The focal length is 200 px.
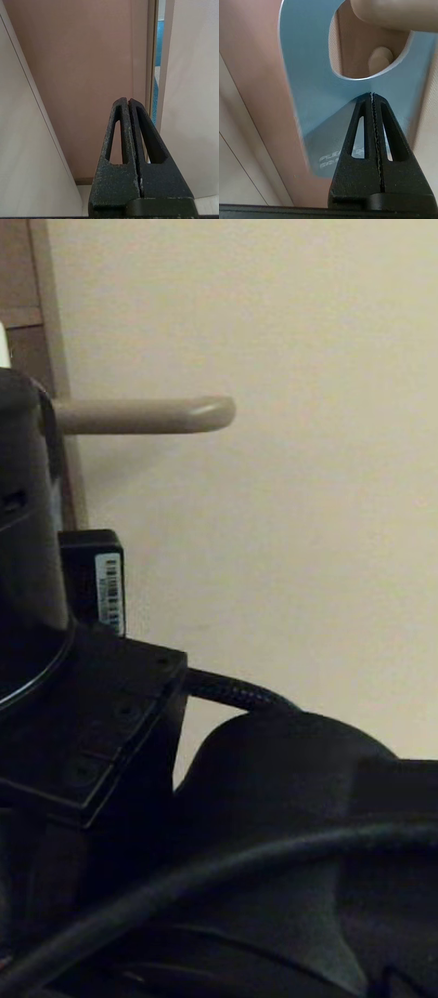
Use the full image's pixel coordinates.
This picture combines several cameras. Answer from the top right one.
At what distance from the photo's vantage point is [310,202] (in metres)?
0.812

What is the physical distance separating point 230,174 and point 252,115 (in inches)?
6.52

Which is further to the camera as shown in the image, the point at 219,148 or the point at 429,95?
the point at 219,148

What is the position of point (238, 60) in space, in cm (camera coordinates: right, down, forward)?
(-19.7, -10.8, 46.0)

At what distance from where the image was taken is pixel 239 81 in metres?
0.522

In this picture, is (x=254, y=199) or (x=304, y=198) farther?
(x=304, y=198)

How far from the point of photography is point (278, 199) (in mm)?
762

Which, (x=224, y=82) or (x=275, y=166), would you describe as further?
(x=275, y=166)

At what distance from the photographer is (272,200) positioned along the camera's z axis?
704mm

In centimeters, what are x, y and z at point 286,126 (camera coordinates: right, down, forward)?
(-11.2, 4.7, 55.3)

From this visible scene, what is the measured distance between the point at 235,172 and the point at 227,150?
7.3 centimetres

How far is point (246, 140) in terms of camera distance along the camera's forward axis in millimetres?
579

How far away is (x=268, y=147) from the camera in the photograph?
675mm

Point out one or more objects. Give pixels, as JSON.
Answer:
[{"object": "sign", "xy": [309, 76]}, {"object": "small thumb-turn knob", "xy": [380, 59]}]

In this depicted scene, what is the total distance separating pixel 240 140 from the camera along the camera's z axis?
0.557 m

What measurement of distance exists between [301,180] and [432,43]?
2.229 ft

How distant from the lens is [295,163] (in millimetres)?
665

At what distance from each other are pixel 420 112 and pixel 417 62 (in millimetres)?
62
